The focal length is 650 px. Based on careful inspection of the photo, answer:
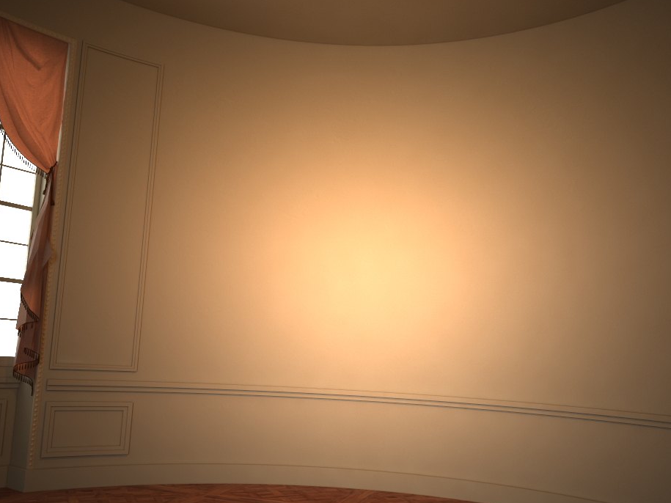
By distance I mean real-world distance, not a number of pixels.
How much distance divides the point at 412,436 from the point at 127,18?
4571 mm

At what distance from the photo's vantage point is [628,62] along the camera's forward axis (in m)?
5.32

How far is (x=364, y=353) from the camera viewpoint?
6.05 metres

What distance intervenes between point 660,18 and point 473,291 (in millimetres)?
2668

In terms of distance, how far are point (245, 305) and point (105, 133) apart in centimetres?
194

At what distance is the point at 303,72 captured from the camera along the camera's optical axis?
653 cm

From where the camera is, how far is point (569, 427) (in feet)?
16.9

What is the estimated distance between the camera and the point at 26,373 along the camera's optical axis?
17.6ft

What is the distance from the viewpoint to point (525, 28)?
601 cm

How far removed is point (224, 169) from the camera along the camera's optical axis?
6.26 meters

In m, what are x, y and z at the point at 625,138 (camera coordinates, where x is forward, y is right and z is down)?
(5.23, 2.36, -0.91)

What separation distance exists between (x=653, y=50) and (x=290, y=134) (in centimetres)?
326

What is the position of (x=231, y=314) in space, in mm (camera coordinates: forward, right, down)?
(6079, -967, 592)

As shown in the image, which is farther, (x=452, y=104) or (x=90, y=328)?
(x=452, y=104)

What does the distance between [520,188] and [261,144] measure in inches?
97.5

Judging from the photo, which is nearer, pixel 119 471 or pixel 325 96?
pixel 119 471

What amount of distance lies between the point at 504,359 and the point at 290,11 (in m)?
3.66

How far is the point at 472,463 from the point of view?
18.3ft

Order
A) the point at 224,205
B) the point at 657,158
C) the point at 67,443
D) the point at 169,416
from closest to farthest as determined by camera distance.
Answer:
the point at 657,158, the point at 67,443, the point at 169,416, the point at 224,205

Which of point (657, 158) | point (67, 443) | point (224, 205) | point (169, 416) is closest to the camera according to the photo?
point (657, 158)

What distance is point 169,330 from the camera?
590cm

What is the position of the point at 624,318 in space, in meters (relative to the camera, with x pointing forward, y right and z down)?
(5.00, 2.27, 0.53)
